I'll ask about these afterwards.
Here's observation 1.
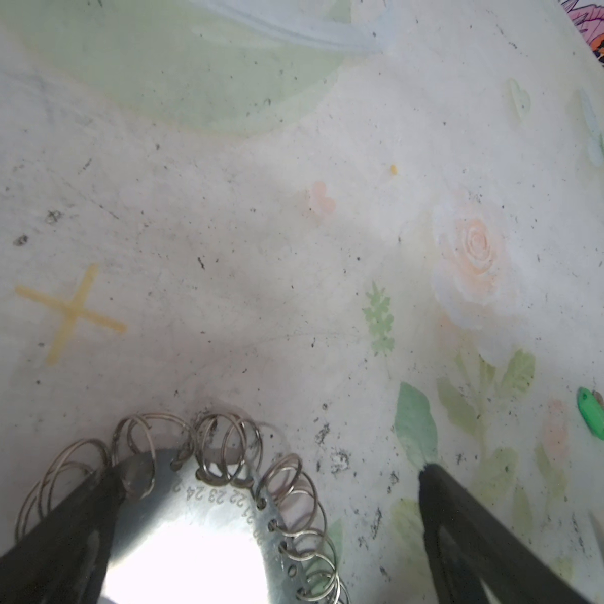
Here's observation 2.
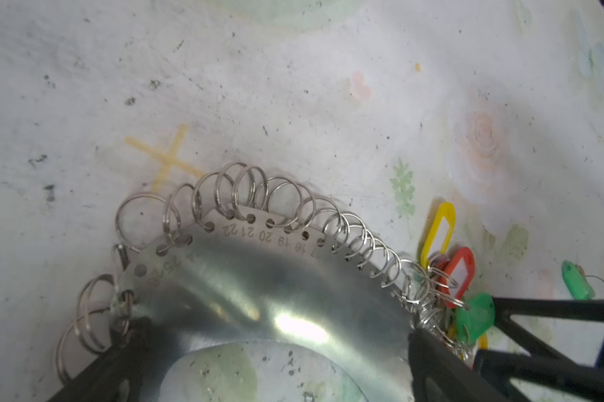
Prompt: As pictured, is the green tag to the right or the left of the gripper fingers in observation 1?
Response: right

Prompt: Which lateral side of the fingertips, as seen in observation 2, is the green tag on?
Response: right

